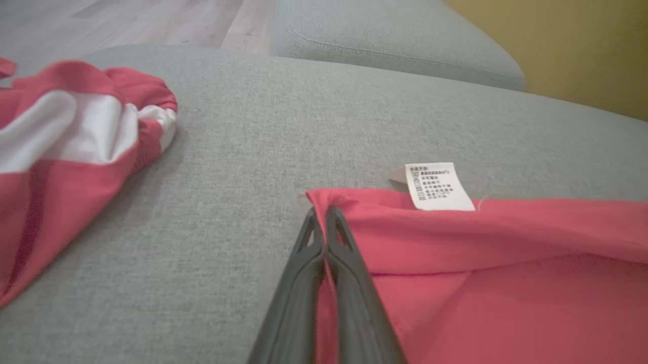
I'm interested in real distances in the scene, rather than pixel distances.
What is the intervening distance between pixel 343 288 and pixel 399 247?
0.182 feet

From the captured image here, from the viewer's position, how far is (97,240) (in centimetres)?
11.2

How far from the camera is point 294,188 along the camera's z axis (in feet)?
0.480

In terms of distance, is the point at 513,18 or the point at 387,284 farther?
the point at 513,18

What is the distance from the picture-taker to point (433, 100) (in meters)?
0.251

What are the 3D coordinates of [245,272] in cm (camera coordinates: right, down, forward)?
(-3.6, 3.6, 11.3)

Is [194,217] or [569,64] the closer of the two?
[194,217]

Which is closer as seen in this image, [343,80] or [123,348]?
[123,348]

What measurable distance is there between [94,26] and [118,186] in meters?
1.514

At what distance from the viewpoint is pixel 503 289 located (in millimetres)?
122

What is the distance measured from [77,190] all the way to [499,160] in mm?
267

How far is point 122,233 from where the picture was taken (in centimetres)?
11.6

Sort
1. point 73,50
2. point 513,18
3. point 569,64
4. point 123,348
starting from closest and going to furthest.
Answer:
1. point 123,348
2. point 569,64
3. point 513,18
4. point 73,50

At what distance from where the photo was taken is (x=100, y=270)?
0.342 feet

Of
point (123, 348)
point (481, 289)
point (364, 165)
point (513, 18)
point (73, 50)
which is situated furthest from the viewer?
point (73, 50)

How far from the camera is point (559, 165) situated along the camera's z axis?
20.4 cm

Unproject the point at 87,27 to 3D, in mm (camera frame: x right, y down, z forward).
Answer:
(-1053, -740, 1028)

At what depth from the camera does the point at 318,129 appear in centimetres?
18.6

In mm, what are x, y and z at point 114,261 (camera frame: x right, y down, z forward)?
(-94, 31, 108)

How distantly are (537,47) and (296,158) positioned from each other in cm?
72.4

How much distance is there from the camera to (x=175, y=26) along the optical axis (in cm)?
116.5

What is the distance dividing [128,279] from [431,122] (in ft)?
0.769

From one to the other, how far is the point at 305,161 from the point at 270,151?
0.024 meters
